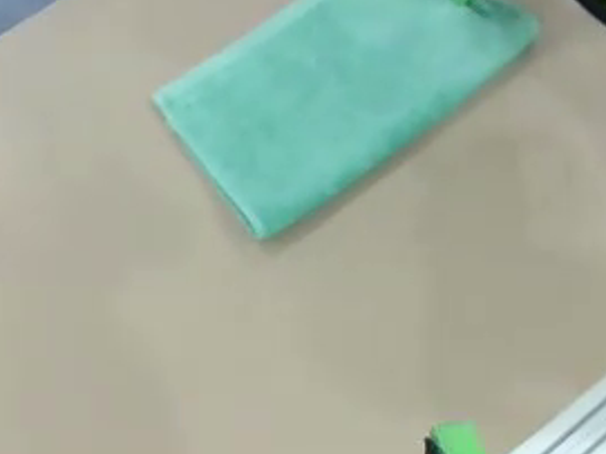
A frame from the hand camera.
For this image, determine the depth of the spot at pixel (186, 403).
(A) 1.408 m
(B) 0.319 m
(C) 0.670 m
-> C
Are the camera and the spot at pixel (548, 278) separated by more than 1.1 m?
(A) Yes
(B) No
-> B
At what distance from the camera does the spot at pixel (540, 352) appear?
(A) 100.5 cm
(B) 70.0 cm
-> B
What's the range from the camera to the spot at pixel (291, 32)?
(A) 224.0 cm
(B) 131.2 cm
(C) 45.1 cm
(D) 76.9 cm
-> D
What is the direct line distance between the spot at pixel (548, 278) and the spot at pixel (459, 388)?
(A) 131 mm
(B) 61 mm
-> A
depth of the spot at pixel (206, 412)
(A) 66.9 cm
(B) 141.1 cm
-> A
